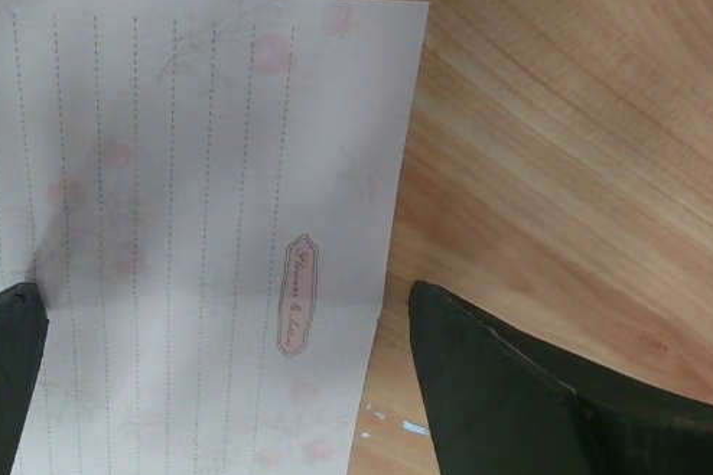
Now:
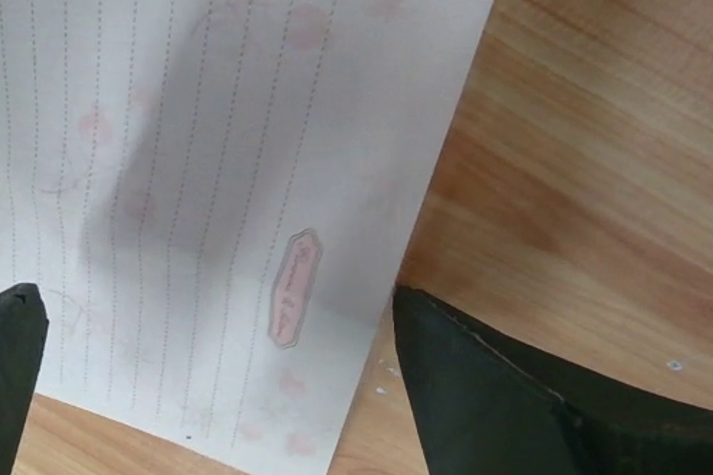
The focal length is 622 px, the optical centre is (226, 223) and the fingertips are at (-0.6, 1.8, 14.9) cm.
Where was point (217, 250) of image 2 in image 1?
[217, 279]
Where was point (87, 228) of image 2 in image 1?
[71, 299]
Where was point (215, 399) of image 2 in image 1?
[228, 436]
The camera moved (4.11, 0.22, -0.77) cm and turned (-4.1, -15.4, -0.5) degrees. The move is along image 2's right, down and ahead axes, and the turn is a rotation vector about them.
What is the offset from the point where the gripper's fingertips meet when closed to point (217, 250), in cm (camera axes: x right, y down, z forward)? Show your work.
In image 1: (217, 279)
Lens distortion: small
Corrected for the turn = (217, 279) rotated by (4.1, 15.4, 0.5) degrees = (387, 236)
Shift in x = 387 - 217 = 170 px
Pixels from centre = 387 - 226 = 161 px
Depth = (focal length * move right - pixels from centre * move ahead) / shift = (622 * 4.11 - 161 * (-0.77)) / 170 = (2556.42 - (-123.97)) / 170 = 2680.39 / 170 = 15.8 cm
Right of the camera = (x - centre x) * depth / focal length = (217 - 226) * 15.8 / 622 = -0.2 cm
Down from the camera = (y - centre y) * depth / focal length = (250 - 223) * 15.8 / 622 = 0.7 cm
From the fingertips = (right, down, depth) - fingertips = (-0.2, 0.7, 15.8) - (-0.6, 1.8, 14.9) = (0.4, -1.1, 0.9) cm
Between the fingers? maybe
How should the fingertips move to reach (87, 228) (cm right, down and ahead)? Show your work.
In image 1: (71, 299)
Lens distortion: small
Corrected for the turn = (71, 299) rotated by (4.1, 15.4, 0.5) degrees = (241, 252)
Shift in x = 241 - 87 = 154 px
Pixels from centre = 241 - 226 = 15 px
Depth = (focal length * move right - pixels from centre * move ahead) / shift = (622 * 4.11 - 15 * (-0.77)) / 154 = (2556.42 - (-11.55)) / 154 = 2567.97 / 154 = 16.7 cm
Right of the camera = (x - centre x) * depth / focal length = (87 - 226) * 16.7 / 622 = -3.7 cm
Down from the camera = (y - centre y) * depth / focal length = (228 - 223) * 16.7 / 622 = 0.1 cm
From the fingertips = (right, down, depth) - fingertips = (-3.7, 0.1, 16.7) - (-0.6, 1.8, 14.9) = (-3.1, -1.7, 1.8) cm
Between the fingers? no
